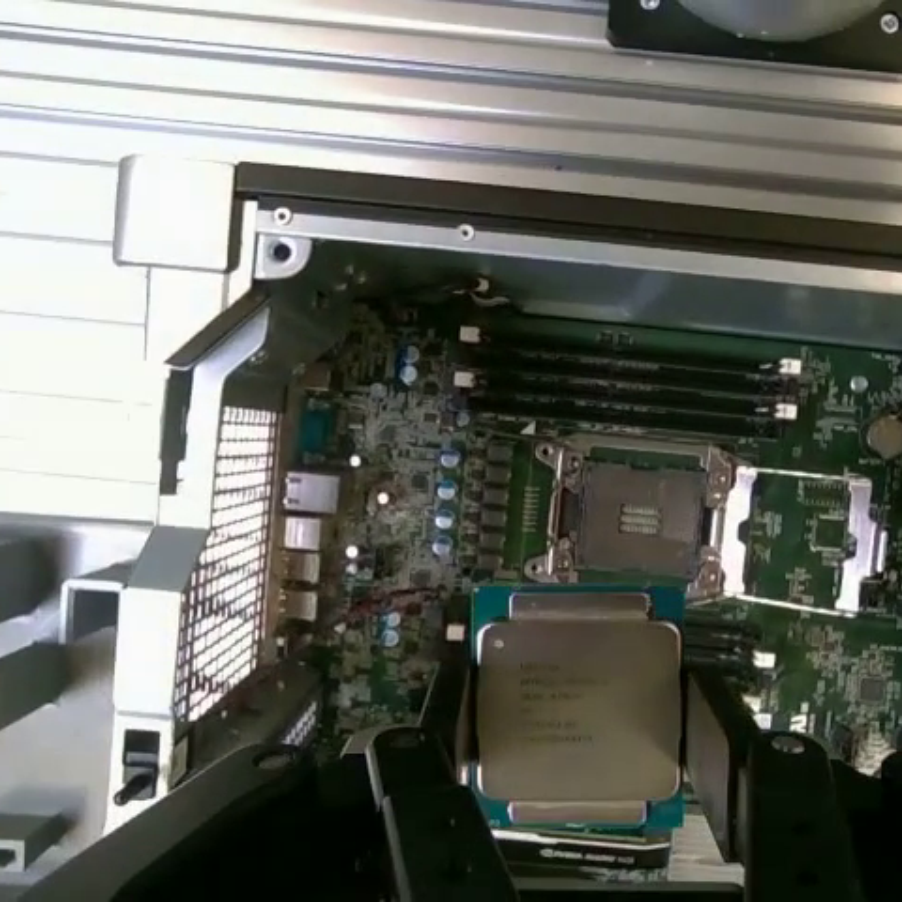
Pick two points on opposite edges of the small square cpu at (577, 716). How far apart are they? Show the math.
True size ≈ 5.0 cm
Endpoints: (577, 587), (577, 824)
Apparent size = 824 - 587 = 237 px
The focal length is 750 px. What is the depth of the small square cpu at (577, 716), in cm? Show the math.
Depth = focal length × true size / apparent size = 750 × 5.0 / 237 = 15.8 cm
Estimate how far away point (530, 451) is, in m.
0.351
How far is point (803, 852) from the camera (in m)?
0.081
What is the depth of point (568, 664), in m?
0.156
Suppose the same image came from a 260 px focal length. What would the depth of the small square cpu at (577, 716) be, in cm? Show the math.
Depth = focal length × true size / apparent size = 260 × 5.0 / 237 = 5.5 cm
